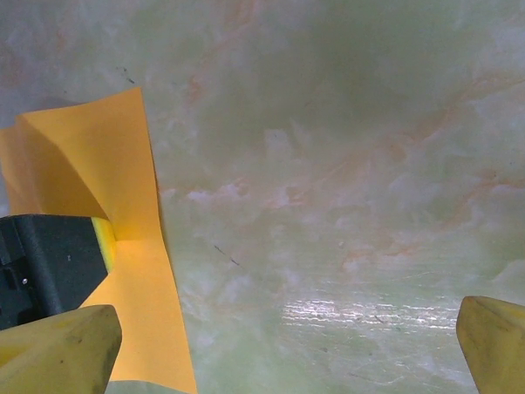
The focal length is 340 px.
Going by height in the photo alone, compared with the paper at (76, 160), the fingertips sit lower.
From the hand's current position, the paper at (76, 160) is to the left.
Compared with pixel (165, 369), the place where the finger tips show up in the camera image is higher.
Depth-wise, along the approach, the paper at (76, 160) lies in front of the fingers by 15 centimeters.
